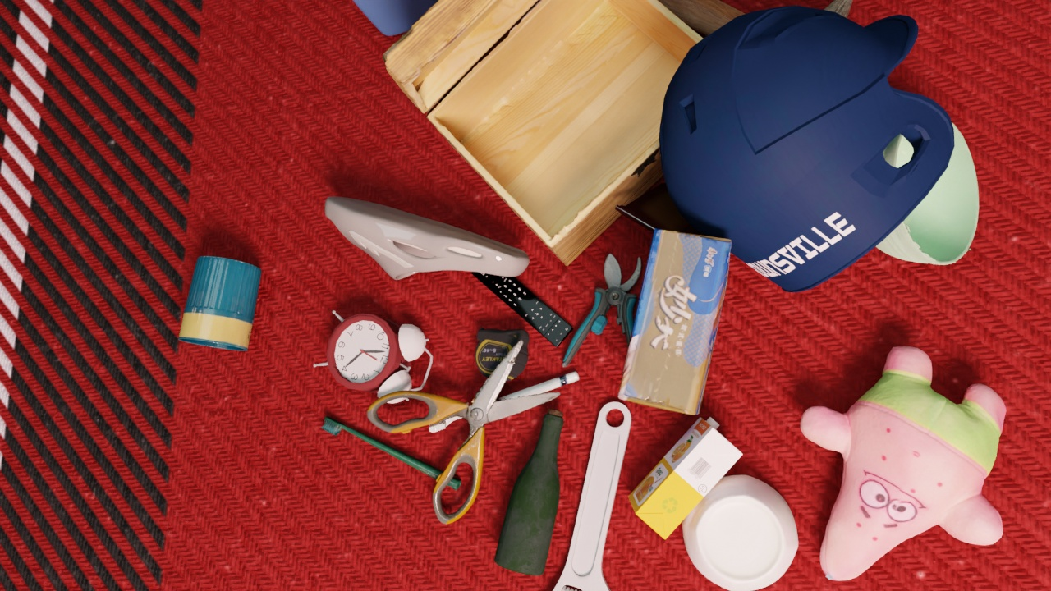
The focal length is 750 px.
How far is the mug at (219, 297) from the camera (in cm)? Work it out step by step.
Edges: (229, 258), (213, 347)
Real size across the view ≈ 11.4 cm
Apparent size = √((229 - 213)² + (347 - 258)²) = 90 px
Distance from the camera = focal length × real size / apparent size = 750 × 11.4 / 90 = 95.0 cm
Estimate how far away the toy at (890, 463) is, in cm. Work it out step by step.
Edges: (892, 349), (890, 550)
Real size across the view ≈ 19.3 cm
Apparent size = √((892 - 890)² + (550 - 349)²) = 201 px
Distance from the camera = focal length × real size / apparent size = 750 × 19.3 / 201 = 72.0 cm
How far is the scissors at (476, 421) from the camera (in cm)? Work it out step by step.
Edges: (390, 432), (520, 342)
Real size across the view ≈ 17.8 cm
Apparent size = √((520 - 390)² + (432 - 342)²) = 158 px
Distance from the camera = focal length × real size / apparent size = 750 × 17.8 / 158 = 84.5 cm
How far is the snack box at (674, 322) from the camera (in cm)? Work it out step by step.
Edges: (695, 234), (658, 408)
Real size across the view ≈ 17.3 cm
Apparent size = √((695 - 658)² + (408 - 234)²) = 178 px
Distance from the camera = focal length × real size / apparent size = 750 × 17.3 / 178 = 72.9 cm
